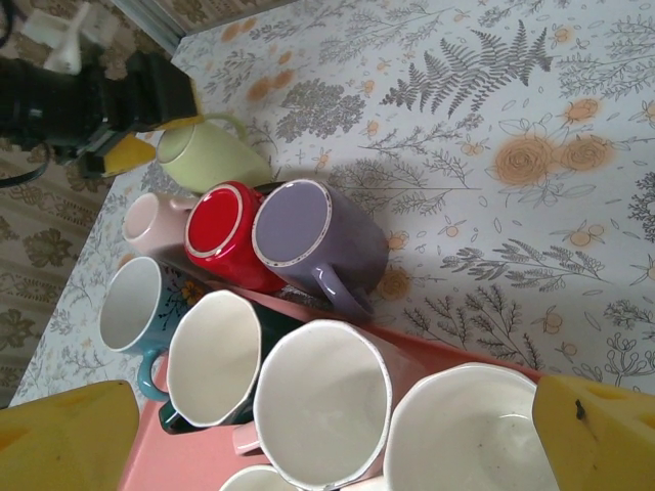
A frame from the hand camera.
Should someone behind the camera, looking the same way, grab the pink mug @ (x=148, y=219) with their left or right hand to avoid reaching across their body? Answer in JSON. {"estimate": "left"}
After trading the spots of the purple mug @ (x=308, y=230) and the pink mug @ (x=148, y=219), which way would the pink mug @ (x=148, y=219) have moved in the picture, left or right? Answer in JSON. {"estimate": "right"}
